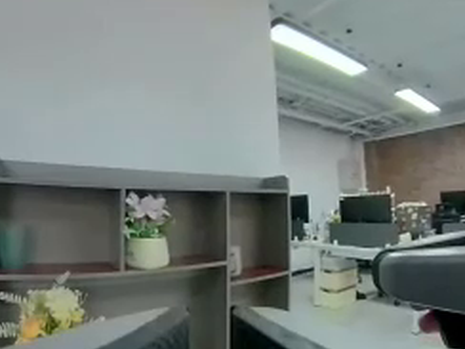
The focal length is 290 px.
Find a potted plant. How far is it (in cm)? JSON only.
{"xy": [149, 216], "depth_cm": 67.9}
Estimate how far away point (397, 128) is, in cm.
453.9
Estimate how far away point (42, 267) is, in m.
0.628
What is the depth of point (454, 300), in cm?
10.7
